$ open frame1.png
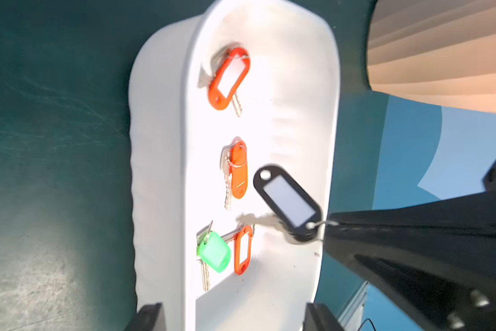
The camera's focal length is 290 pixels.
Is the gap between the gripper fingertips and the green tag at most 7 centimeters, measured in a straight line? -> No.
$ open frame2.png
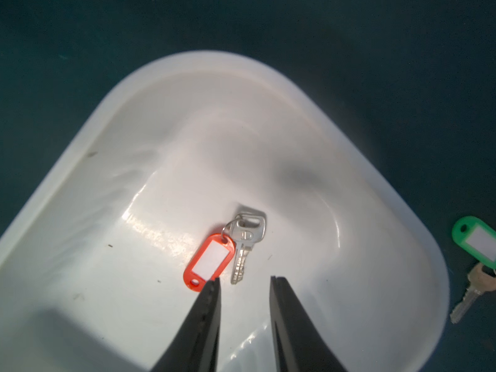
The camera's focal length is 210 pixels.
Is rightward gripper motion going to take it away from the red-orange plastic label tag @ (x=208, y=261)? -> Yes.
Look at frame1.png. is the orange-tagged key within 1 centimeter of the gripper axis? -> No.
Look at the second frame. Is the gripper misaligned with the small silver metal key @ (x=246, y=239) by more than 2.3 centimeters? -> No.
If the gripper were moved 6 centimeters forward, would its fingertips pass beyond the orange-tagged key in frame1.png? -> No.
